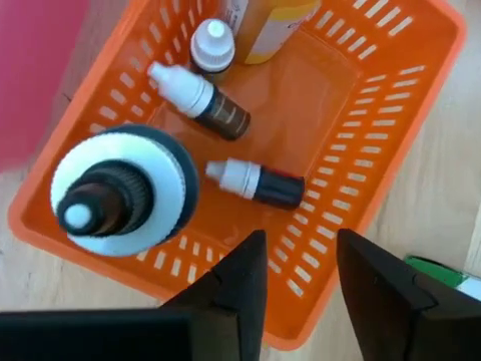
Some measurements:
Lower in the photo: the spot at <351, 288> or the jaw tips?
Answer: the spot at <351, 288>
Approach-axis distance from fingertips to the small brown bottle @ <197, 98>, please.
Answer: 4.7 cm
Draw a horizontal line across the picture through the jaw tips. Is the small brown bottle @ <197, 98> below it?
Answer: no
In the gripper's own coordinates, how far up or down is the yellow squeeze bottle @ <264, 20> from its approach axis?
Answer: up by 7.0 cm
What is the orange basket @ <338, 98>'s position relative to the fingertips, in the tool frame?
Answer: right by 2.8 cm, up by 3.8 cm, forward by 9.0 cm
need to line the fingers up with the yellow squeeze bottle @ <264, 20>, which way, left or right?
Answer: left
